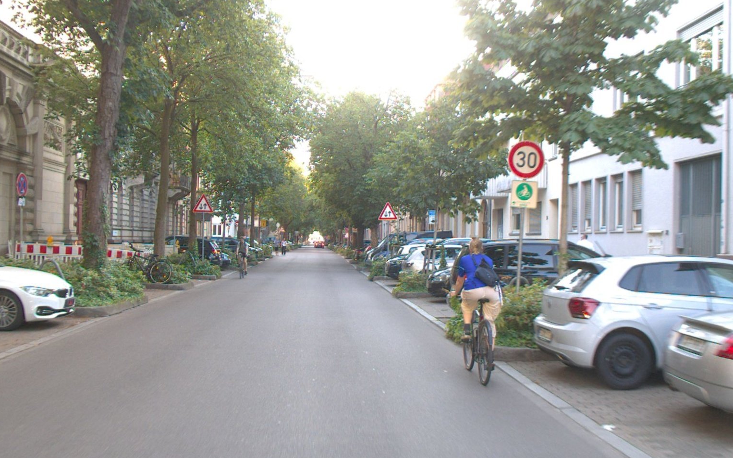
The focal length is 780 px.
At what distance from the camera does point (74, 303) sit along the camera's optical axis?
13672 mm

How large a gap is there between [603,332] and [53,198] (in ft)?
87.9

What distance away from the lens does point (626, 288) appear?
8.80 meters

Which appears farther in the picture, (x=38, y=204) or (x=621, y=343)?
(x=38, y=204)

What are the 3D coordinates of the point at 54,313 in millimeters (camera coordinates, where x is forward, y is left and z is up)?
(12975, 5241, -1353)

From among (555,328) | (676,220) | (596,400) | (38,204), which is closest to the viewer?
(596,400)

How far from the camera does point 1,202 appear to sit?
26367 mm

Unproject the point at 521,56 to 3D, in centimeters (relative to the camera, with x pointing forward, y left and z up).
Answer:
(1193, -237, 251)

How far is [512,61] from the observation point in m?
11.4

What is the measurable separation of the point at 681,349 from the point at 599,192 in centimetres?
1958

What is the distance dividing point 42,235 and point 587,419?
83.4 ft

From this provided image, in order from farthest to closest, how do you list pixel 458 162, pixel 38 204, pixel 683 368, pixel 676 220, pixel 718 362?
1. pixel 38 204
2. pixel 458 162
3. pixel 676 220
4. pixel 683 368
5. pixel 718 362

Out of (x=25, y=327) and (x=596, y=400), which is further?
(x=25, y=327)

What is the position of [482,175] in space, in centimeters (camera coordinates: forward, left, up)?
(2391, -358, 155)

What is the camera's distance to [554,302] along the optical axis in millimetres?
9369

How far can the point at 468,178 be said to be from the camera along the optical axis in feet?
81.6

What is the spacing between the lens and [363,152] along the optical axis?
45.8 meters

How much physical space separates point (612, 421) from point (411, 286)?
16044 millimetres

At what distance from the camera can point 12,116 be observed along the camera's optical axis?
27055mm

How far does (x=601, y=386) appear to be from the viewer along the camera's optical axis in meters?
8.83

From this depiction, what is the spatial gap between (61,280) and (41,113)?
56.2ft

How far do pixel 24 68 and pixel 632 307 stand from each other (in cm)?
2417

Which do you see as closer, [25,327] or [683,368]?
[683,368]
